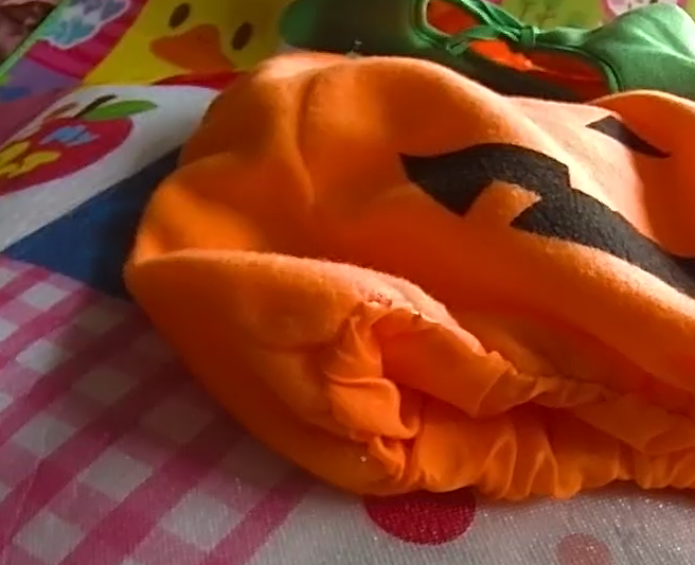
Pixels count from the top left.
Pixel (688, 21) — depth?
Roughly 43.6 cm.

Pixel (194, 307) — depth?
Roughly 22.1 cm.

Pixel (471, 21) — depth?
Roughly 44.8 cm.

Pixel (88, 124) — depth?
Roughly 46.0 cm.

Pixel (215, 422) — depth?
Roughly 23.7 cm.

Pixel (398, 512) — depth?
Roughly 20.7 cm.

